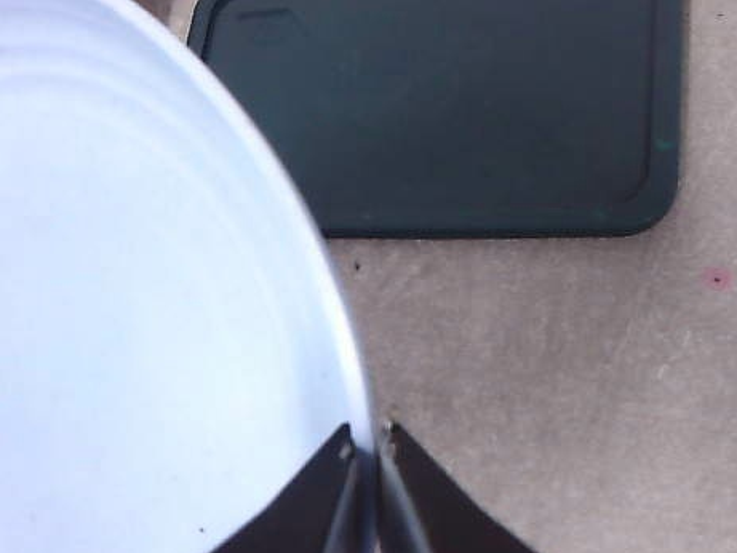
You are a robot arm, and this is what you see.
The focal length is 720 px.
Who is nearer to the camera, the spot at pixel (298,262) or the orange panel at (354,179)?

Not in view.

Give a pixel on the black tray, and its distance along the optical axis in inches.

(469,82), 14.2 inches

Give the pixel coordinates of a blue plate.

(87,275)

